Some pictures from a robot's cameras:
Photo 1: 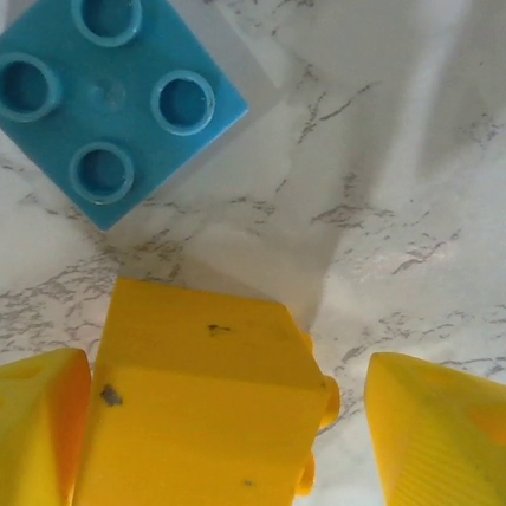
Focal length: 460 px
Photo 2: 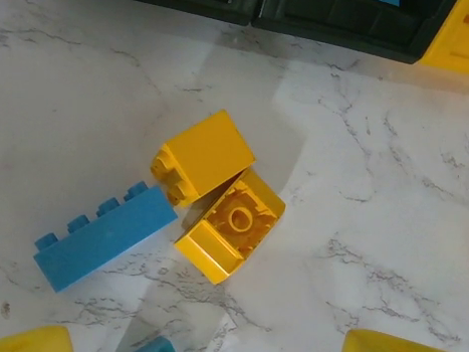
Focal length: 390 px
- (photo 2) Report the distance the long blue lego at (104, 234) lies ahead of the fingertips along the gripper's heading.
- 8.0 centimetres
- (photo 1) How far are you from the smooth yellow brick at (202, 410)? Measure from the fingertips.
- 2.2 centimetres
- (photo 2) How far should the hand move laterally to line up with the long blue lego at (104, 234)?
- 4.6 centimetres to the left
